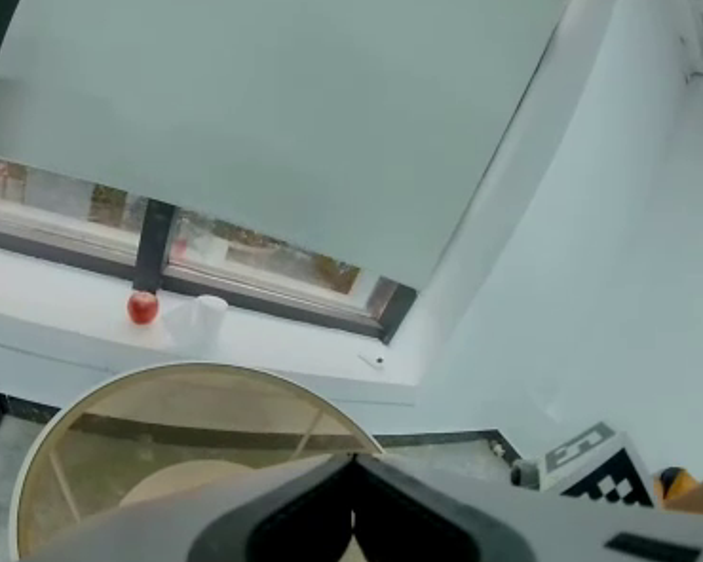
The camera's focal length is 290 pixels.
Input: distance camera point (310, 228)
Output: ~83.2 centimetres.
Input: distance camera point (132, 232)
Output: ~85.1 centimetres.
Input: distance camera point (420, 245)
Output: ~99.7 centimetres.
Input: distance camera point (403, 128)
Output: ~80.5 centimetres.
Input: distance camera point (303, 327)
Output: ~102.0 centimetres.
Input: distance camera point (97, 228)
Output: ~80.2 centimetres.
